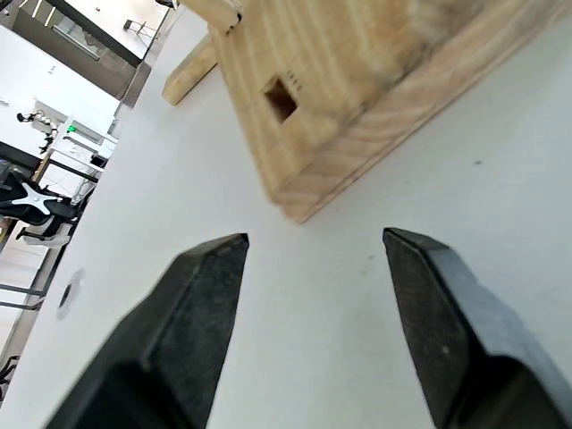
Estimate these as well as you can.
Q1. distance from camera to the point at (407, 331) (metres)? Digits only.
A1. 0.079

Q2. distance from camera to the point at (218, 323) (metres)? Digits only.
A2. 0.074

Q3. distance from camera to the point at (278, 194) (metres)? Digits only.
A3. 0.133

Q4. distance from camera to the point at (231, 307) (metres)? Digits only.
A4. 0.083

